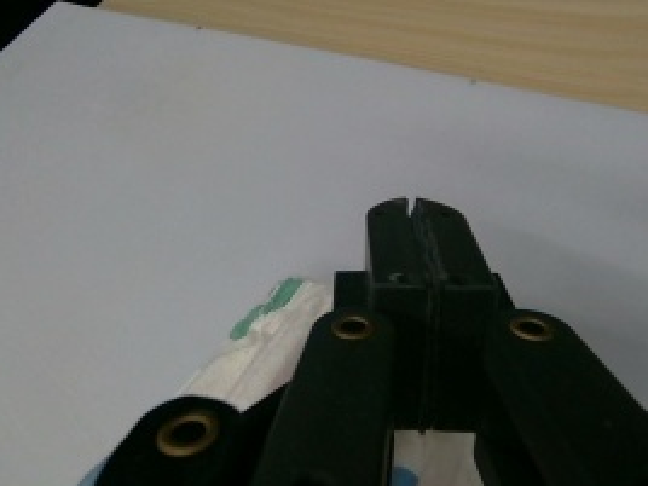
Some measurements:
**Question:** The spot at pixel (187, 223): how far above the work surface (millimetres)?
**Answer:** 0

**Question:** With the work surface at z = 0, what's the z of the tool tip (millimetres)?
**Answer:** 68

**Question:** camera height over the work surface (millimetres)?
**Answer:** 159

